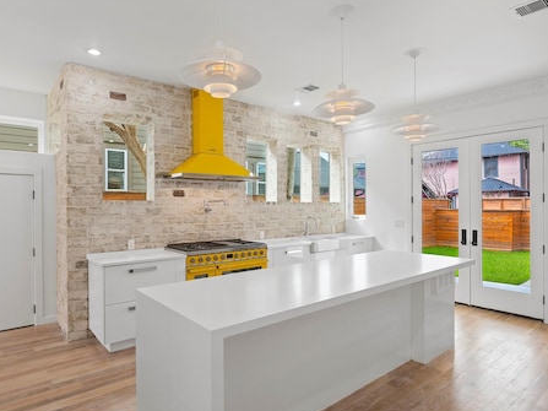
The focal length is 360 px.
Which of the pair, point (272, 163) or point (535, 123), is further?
point (272, 163)

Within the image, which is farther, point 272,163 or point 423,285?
point 272,163

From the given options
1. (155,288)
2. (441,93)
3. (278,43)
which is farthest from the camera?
(441,93)

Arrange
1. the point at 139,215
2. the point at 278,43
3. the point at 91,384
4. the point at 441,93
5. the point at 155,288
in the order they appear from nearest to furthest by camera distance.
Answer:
1. the point at 155,288
2. the point at 91,384
3. the point at 278,43
4. the point at 139,215
5. the point at 441,93

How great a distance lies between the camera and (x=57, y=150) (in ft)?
13.9

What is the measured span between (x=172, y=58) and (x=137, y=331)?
276cm

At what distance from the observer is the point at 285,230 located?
19.5ft

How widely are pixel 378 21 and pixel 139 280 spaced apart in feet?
10.8

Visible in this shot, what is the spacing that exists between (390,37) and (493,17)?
0.79m

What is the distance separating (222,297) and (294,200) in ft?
14.6

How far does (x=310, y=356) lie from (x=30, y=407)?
2.05 meters

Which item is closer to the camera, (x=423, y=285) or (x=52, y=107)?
(x=423, y=285)

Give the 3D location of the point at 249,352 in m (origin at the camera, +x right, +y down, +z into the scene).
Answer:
(-0.15, 0.85, 2.11)

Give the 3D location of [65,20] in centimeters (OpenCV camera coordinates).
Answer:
(-175, -155, 286)

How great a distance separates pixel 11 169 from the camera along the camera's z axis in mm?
4019

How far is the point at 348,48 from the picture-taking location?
11.9 feet

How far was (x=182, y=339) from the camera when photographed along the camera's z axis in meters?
1.76

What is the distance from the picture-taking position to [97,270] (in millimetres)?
3516

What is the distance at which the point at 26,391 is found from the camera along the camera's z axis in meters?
2.70

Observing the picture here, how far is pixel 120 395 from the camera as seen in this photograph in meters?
2.71

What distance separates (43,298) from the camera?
13.9 ft

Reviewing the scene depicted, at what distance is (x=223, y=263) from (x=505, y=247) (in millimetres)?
3648

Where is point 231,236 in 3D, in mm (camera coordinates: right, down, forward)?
(-634, 436, 5164)
